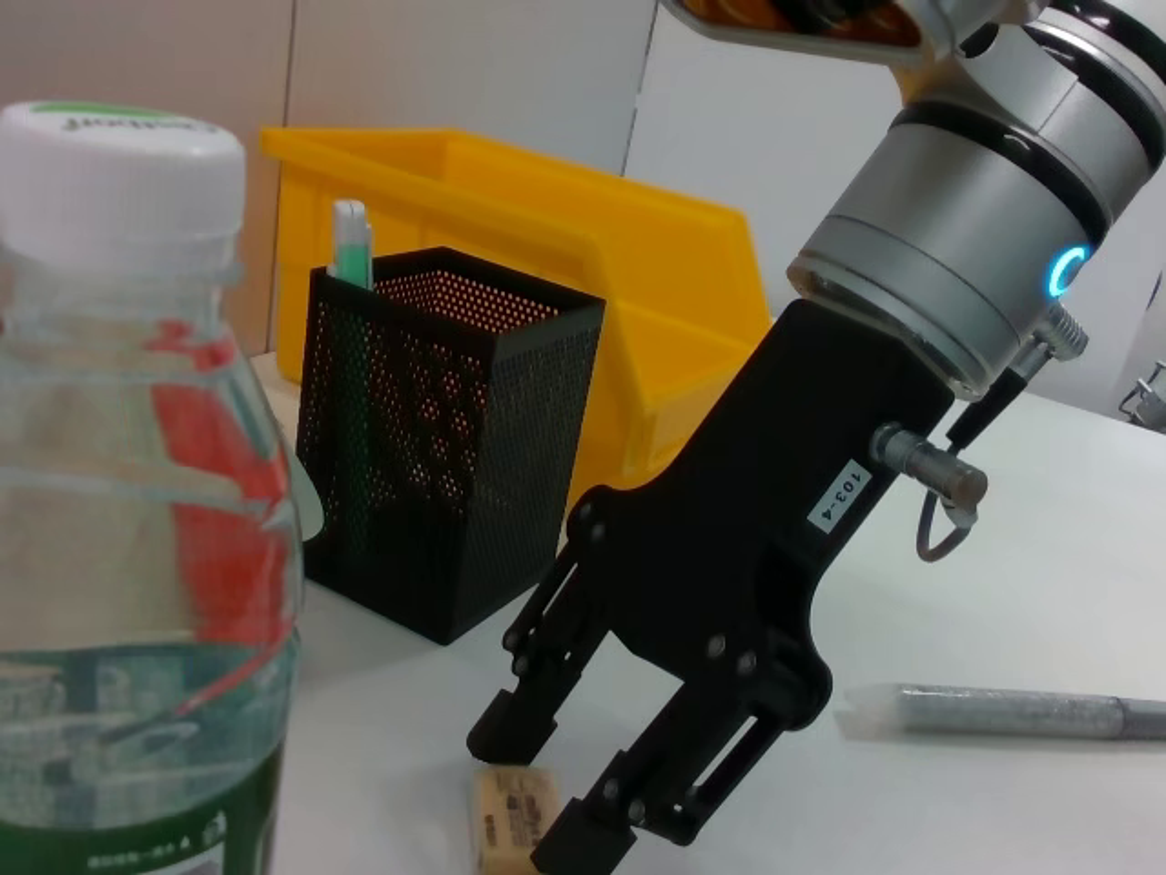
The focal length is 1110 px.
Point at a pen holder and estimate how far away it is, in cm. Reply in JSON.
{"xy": [447, 374], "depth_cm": 33.6}
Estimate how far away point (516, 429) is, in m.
0.355
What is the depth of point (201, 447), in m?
0.166
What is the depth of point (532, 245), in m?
0.443
